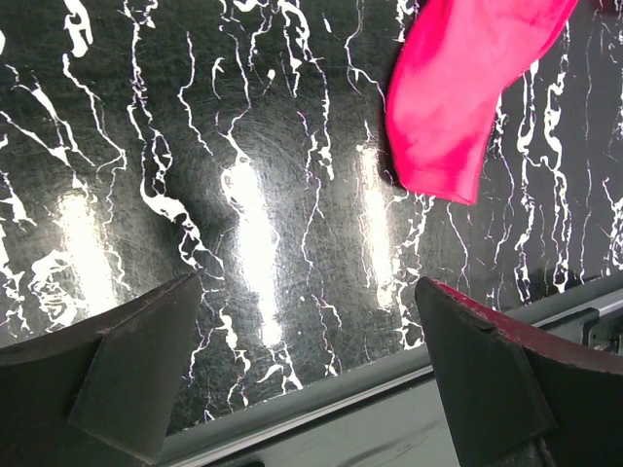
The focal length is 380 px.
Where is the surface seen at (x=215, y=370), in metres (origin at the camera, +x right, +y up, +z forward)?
(-0.076, -0.104, 0.296)

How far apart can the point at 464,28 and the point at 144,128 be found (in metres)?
0.257

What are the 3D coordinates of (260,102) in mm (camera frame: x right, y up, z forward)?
(-38, 98, 276)

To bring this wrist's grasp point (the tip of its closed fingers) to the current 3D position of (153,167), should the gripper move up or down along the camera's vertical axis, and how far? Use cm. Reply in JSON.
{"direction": "up", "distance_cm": 6.6}

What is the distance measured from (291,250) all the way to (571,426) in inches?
9.86

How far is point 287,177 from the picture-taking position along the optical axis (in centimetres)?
29.3

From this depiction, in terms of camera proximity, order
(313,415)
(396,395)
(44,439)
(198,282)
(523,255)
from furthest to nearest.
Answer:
(523,255)
(396,395)
(313,415)
(198,282)
(44,439)

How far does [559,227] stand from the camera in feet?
1.383

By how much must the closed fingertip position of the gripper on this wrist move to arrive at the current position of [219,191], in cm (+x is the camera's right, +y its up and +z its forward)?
(-6.6, 5.3, 12.6)

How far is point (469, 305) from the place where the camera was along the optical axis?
11.1cm

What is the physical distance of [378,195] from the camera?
326 mm

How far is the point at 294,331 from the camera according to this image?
0.317 metres

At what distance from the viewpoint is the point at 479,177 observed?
0.366 m

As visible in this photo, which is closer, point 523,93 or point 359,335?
point 359,335

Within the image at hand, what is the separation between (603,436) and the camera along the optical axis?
0.190ft

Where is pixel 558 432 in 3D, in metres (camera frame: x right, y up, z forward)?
(0.043, -0.034, 0.066)

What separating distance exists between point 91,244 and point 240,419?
183mm

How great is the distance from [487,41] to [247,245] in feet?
0.846

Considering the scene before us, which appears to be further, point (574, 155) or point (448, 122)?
point (574, 155)

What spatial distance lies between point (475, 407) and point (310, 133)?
23.7 centimetres

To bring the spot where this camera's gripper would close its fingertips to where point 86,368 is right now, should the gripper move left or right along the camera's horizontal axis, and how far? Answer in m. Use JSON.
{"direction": "left", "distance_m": 0.044}

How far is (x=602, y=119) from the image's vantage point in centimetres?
41.9

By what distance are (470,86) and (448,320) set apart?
0.877ft

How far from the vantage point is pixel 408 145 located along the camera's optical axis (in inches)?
12.21

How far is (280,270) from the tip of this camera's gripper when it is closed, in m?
0.156

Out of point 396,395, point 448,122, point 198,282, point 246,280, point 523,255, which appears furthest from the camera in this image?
point 523,255

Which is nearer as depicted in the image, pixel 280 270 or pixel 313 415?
pixel 280 270
